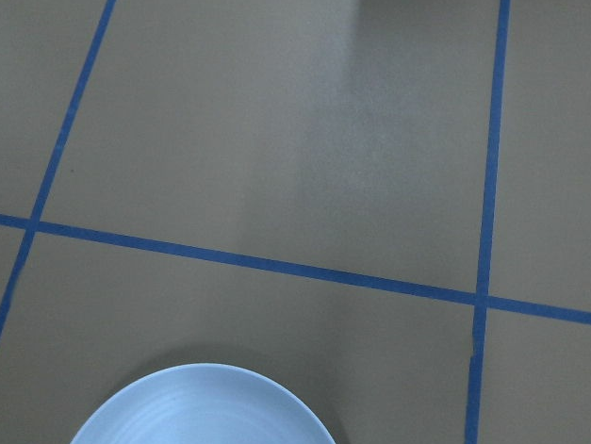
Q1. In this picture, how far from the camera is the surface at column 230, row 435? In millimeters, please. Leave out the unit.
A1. 342

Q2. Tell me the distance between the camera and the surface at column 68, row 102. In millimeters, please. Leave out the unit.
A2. 424

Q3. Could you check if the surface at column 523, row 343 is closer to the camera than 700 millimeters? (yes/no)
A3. Yes.

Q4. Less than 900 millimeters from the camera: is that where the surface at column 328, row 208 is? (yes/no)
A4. Yes.

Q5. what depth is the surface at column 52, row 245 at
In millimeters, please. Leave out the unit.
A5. 390

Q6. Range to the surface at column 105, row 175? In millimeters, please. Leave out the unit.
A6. 403

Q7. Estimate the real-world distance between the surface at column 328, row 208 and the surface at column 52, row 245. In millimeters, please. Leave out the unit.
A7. 249

